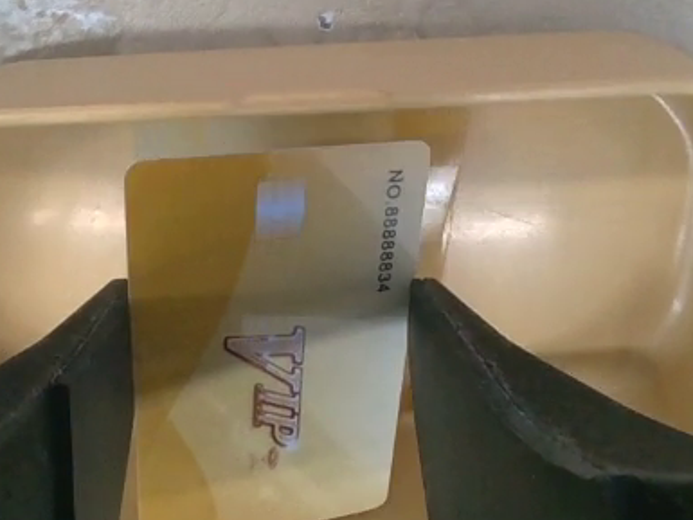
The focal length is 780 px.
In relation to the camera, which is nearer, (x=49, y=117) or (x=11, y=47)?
(x=49, y=117)

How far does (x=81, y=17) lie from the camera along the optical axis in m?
0.156

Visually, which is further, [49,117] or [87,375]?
[49,117]

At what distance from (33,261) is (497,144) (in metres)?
0.111

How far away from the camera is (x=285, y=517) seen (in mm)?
157

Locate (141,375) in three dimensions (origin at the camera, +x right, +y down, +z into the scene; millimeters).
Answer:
(-26, 14, 97)

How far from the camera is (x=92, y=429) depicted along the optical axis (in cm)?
7.8

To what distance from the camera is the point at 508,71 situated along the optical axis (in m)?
0.138

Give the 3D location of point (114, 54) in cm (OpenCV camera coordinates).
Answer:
(-5.0, -4.4, 16.1)

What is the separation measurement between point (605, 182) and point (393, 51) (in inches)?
2.48

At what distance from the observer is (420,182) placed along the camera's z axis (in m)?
0.133

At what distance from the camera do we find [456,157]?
0.174m

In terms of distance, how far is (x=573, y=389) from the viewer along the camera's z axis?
93 millimetres

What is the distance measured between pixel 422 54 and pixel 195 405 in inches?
3.04

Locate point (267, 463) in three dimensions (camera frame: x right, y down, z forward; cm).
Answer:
(-1.6, 3.9, 15.1)

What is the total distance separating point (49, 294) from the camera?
18.5 cm

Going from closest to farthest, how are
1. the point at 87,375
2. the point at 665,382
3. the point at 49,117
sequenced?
1. the point at 87,375
2. the point at 49,117
3. the point at 665,382

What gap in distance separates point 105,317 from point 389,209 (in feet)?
0.166

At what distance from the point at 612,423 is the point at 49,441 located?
0.055m

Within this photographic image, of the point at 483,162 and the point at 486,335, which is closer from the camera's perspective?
the point at 486,335

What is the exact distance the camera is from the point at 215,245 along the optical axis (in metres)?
0.132

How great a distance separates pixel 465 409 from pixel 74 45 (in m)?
0.118

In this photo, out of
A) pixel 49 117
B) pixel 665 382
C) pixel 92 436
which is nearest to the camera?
pixel 92 436
